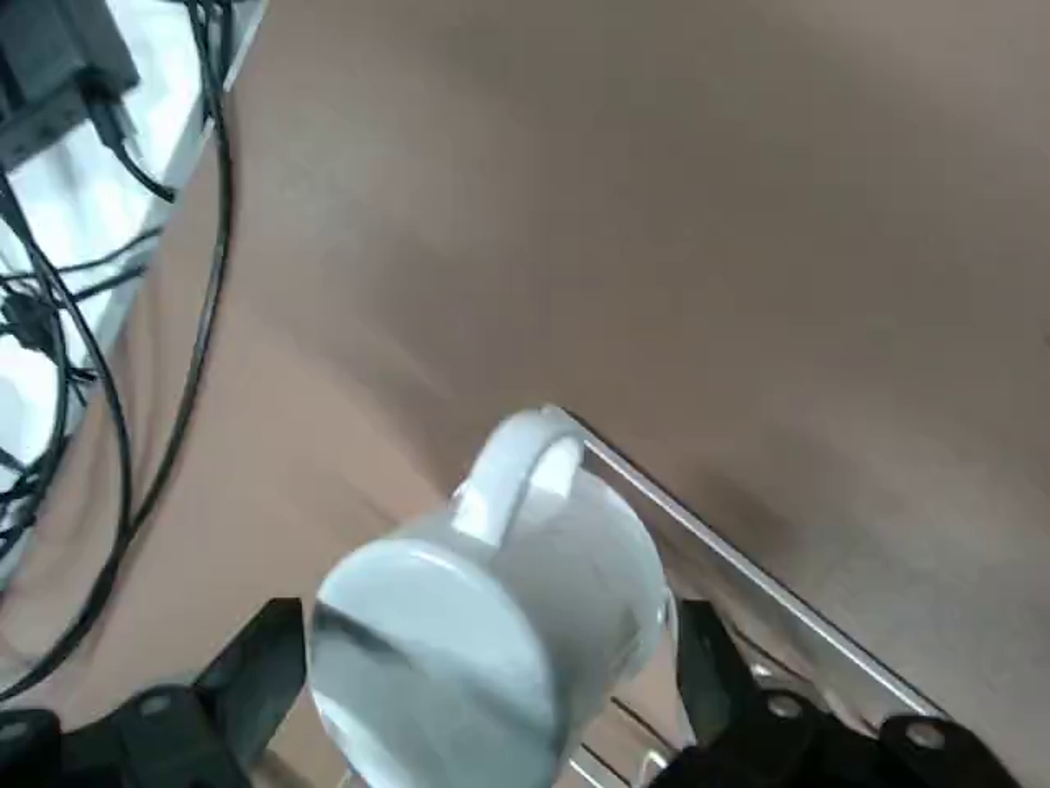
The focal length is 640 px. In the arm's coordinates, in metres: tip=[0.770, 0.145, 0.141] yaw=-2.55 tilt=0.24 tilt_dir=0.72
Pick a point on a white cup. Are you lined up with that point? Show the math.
White cup: pixel (493, 618)
Spot straight below the gripper: (494, 609)
Gap right in the image ≈ 0.005 m
Gap up in the image ≈ 0.006 m
Image right, in the arm's axes = (cos(yaw), sin(yaw)) = (cos(-2.55), sin(-2.55)) = (-0.830, -0.558)
Image up, in the arm's axes = (-sin(yaw), cos(yaw)) = (0.558, -0.830)
Move = gap right × image right + gap up × image up = 0.005 × (-0.830, -0.558) + 0.006 × (0.558, -0.830) = (-0.001, -0.008) m
New position = tip + move = (0.770, 0.145) + (-0.001, -0.008) = (0.769, 0.137) m
Distance to move = √((-0.001)² + (-0.008)²) = 0.008 m
Lined up (within 0.02 m)? 0.008 < 0.02, so yes
